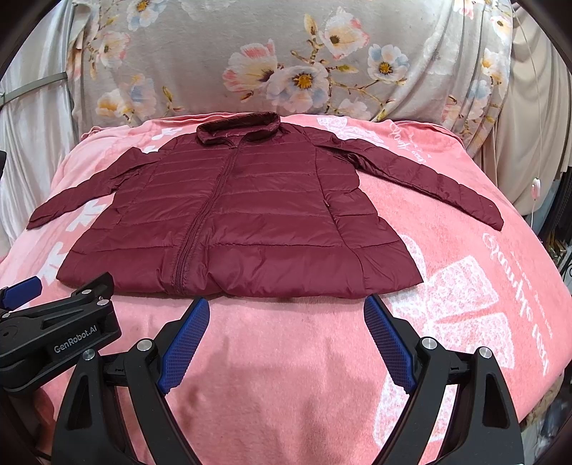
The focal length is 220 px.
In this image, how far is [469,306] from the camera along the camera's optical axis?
0.649 ft

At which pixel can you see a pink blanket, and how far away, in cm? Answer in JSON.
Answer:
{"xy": [286, 375], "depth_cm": 16.5}

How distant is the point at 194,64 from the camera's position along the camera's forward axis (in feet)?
1.610

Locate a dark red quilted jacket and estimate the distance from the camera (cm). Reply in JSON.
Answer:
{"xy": [243, 218], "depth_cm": 27.2}

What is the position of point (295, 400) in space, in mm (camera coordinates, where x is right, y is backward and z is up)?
(6, -148, -133)

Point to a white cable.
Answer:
(534, 186)

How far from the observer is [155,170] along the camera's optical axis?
0.426 meters

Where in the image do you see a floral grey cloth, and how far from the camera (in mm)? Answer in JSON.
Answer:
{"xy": [293, 60], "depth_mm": 524}

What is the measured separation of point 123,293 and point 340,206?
0.319 m

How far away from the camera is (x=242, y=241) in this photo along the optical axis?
0.238 meters

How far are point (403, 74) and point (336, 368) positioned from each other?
2.863 ft

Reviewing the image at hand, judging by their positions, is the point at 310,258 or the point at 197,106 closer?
the point at 310,258

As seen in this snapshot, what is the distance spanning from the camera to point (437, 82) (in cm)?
51.5

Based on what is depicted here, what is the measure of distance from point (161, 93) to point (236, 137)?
39.7cm

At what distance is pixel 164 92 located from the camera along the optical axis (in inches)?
22.07

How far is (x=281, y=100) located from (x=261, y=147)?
0.997 feet

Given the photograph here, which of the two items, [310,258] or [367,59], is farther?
[367,59]

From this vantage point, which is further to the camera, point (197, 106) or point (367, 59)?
point (197, 106)

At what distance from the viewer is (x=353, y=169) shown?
0.407m

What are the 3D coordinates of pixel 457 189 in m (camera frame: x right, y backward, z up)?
(0.394, -0.393, 0.117)

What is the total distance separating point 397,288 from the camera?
0.211m
